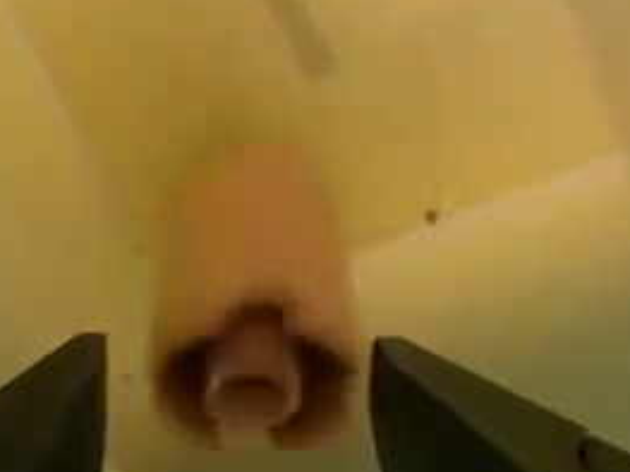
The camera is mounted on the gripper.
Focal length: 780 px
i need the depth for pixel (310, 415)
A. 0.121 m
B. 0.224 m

A.

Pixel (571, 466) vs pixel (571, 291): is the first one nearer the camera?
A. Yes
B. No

A.

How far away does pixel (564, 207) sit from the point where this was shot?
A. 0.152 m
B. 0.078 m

A.

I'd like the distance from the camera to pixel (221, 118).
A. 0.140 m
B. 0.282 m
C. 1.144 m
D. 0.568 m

A.

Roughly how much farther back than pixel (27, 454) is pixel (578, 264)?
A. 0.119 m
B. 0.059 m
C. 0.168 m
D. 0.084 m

D.

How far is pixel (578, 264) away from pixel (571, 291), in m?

0.005 m.

